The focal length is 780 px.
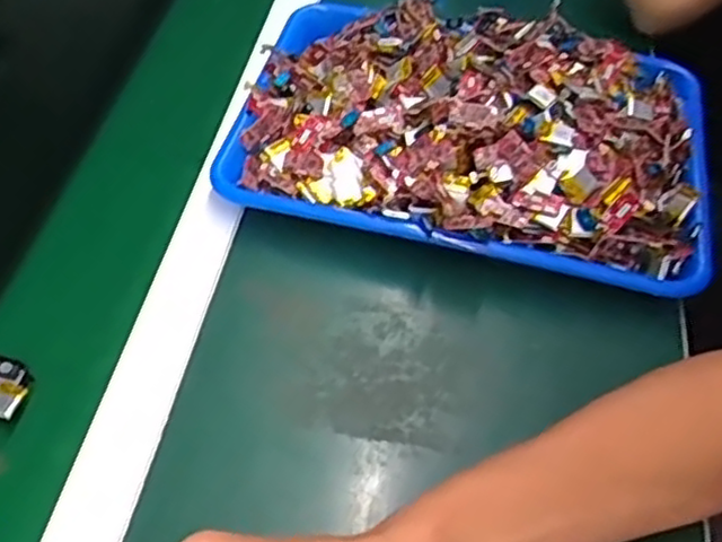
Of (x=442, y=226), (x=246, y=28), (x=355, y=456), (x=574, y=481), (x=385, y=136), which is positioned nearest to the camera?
(x=574, y=481)

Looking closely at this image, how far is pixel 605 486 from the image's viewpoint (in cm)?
36.6

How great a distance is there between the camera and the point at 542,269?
1.657 ft

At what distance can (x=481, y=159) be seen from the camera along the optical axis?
0.517m

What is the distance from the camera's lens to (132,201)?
0.557 m

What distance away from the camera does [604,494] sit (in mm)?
366

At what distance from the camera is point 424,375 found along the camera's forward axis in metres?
0.477

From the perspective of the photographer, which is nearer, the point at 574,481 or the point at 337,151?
the point at 574,481

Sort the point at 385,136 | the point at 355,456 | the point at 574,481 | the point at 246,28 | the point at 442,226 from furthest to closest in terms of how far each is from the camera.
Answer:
the point at 246,28, the point at 385,136, the point at 442,226, the point at 355,456, the point at 574,481

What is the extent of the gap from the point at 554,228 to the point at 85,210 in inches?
12.67

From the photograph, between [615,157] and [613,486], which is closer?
[613,486]

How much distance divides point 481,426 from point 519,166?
0.546 ft

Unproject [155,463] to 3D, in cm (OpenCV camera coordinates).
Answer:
(-11.5, 10.7, 42.5)

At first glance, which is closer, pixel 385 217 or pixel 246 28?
pixel 385 217

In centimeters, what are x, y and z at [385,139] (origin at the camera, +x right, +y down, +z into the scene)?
(1.7, -9.4, 56.0)

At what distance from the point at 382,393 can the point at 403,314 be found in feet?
0.205

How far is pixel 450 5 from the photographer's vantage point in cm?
79.3

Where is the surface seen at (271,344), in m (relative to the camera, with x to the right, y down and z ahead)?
(-0.055, 0.046, 0.478)

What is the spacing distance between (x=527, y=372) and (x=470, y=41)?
263 millimetres

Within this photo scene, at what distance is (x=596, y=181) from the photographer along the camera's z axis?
51.1cm

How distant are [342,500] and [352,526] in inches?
0.62

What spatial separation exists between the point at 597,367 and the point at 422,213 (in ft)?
0.475

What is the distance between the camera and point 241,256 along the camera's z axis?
1.691 ft
